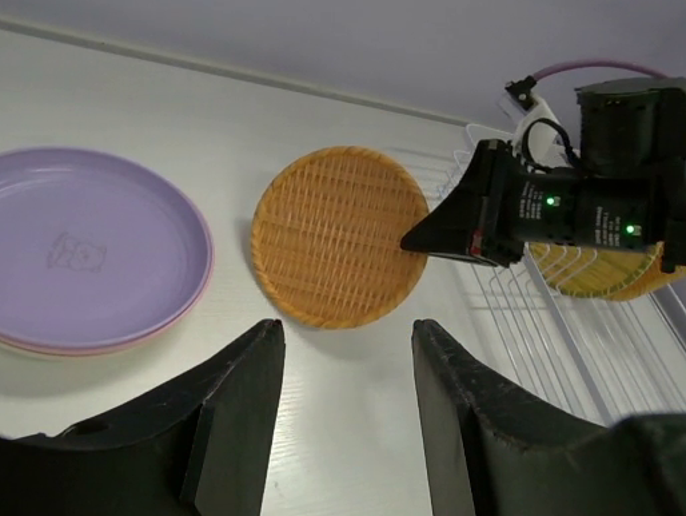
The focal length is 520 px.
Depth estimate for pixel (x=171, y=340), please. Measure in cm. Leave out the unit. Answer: 42.9
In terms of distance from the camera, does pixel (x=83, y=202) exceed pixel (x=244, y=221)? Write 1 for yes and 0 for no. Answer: 0
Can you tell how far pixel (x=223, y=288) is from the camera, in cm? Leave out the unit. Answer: 48.0
